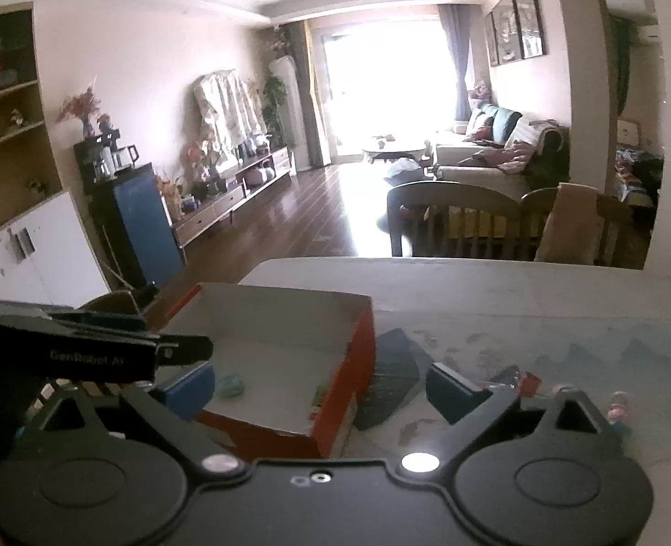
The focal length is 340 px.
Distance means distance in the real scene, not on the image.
the spot at pixel (194, 341) ↔ the spot at pixel (138, 82) distance = 3.06 m
the spot at pixel (452, 55) → the spot at pixel (508, 526) length = 5.00 m
sensor-to-spot at pixel (138, 82) distance = 2.20 m
the spot at pixel (452, 55) depth value = 3.73 m
the spot at pixel (194, 341) depth from viewpoint = 0.19 m
the spot at pixel (508, 526) vs the spot at pixel (158, 265) nearer = The spot at pixel (508, 526)
deeper of the spot at pixel (47, 262) and the spot at pixel (371, 191) = The spot at pixel (371, 191)
